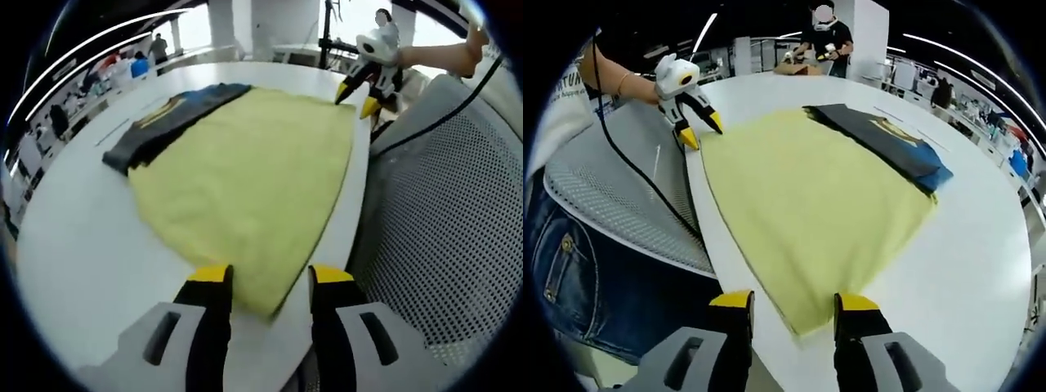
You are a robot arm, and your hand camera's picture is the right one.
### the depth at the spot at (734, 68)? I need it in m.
3.854 m

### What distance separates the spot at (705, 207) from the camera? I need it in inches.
7.1 in

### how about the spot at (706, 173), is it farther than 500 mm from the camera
Nope

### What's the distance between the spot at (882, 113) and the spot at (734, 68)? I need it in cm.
582.9 cm

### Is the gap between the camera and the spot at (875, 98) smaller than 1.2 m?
Yep

